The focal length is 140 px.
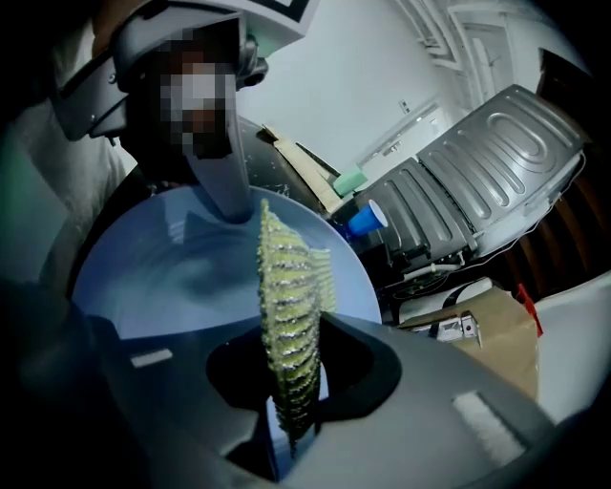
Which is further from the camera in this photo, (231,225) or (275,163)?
(275,163)

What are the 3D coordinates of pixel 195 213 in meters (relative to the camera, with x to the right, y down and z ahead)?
(-0.084, -0.020, 0.090)

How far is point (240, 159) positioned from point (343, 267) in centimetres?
13.7

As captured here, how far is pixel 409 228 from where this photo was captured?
0.539 metres

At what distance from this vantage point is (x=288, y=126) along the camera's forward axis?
1.590 m

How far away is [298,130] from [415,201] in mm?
1812

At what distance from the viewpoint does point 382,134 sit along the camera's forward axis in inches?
66.38

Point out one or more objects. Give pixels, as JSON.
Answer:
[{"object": "yellow-green scrubber", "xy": [286, 307]}]

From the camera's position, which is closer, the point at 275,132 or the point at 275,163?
the point at 275,163

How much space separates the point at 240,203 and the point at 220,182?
0.071 feet

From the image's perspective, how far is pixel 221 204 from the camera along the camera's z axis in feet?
0.290

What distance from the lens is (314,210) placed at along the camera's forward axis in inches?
11.02

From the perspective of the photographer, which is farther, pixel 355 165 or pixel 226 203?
pixel 355 165

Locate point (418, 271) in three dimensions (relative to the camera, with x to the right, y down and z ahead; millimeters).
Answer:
(429, 124, 477)

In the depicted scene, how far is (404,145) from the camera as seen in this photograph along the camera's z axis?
1.774 metres

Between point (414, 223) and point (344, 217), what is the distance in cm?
38.9

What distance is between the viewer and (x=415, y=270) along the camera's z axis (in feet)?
1.599

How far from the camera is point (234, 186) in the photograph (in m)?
0.083
